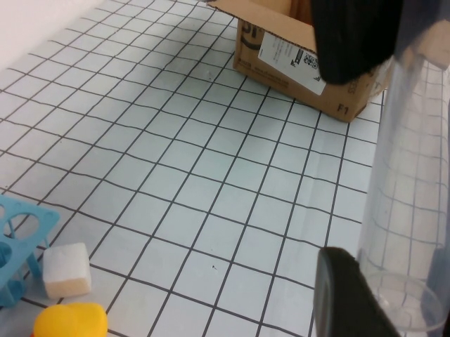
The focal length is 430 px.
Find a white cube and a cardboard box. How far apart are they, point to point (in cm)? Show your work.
White cube: pixel (67, 269), depth ≈ 33.7 cm
Cardboard box: pixel (309, 63), depth ≈ 54.9 cm
Gap across the image ≈ 31.6 cm
Depth gap = 54.9 - 33.7 = 21.2 cm
Distance = √(gap across the image² + depth gap²) = √(31.6² + 21.2²) = 38.1 cm
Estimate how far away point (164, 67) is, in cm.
66.3
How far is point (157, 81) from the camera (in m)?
0.629
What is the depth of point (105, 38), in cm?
72.0
